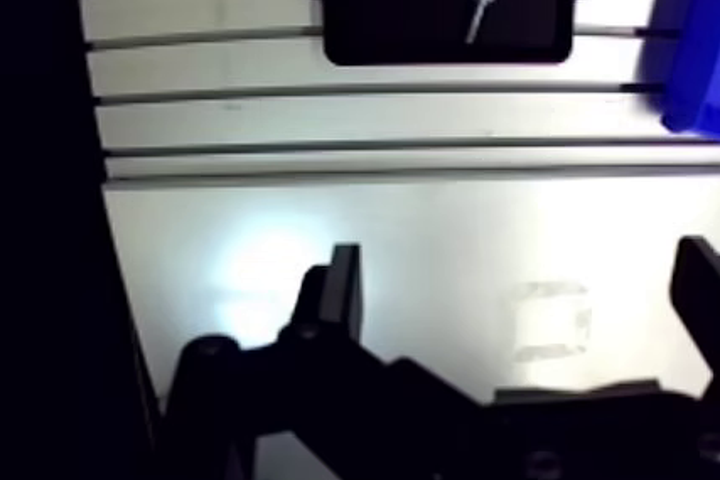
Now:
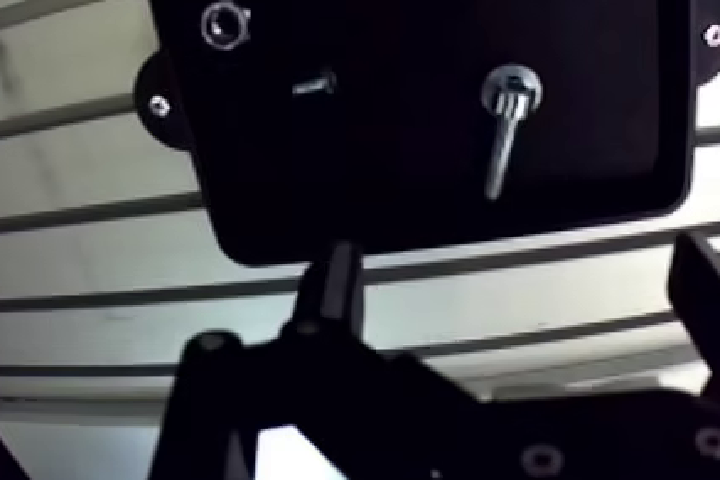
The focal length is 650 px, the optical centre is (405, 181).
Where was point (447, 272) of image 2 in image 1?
[439, 90]
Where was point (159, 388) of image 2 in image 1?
[246, 163]
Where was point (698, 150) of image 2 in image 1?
[578, 37]
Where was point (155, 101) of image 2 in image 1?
out of view
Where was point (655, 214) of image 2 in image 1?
[551, 66]
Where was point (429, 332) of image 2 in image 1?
[424, 129]
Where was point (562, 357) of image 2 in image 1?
[499, 161]
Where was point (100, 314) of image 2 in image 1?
[224, 104]
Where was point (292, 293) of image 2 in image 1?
[351, 95]
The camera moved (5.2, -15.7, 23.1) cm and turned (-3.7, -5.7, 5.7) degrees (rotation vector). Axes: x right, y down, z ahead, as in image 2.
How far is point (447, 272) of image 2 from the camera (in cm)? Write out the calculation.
In image 1: (439, 90)
Lens distortion: small
Corrected for the turn = (439, 90) rotated by (3.7, 5.7, -5.7) degrees = (494, 39)
Parallax in y = 39 - 272 = -233 px
Pixels from centre = 39 - 181 = -142 px
Depth = (focal length * move down - pixels from centre * move ahead) / parallax = (650 * (-15.7) - (-142) * 23.1) / (-233) = (-10205 - (-3280.2)) / (-233) = -6924.8 / (-233) = 29.7 cm
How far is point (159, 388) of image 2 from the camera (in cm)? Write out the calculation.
In image 1: (246, 163)
Lens distortion: too large to triangulate
Depth by eye: about 33.3 cm
